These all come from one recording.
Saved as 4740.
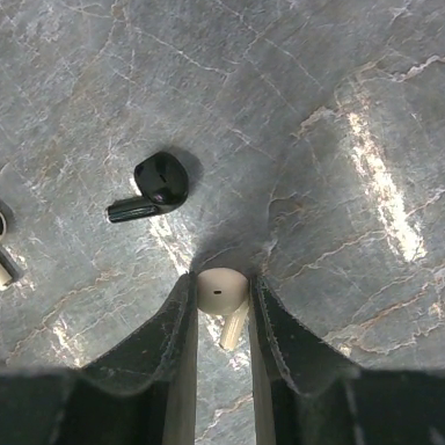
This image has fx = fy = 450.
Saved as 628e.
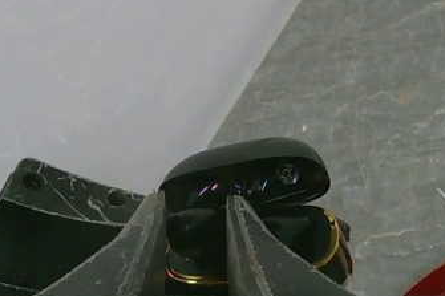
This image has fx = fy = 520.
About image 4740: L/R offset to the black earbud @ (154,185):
Left: 0.8 inches
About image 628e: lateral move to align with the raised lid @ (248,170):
Right: 0.6 inches
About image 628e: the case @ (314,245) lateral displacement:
Right: 1.3 inches
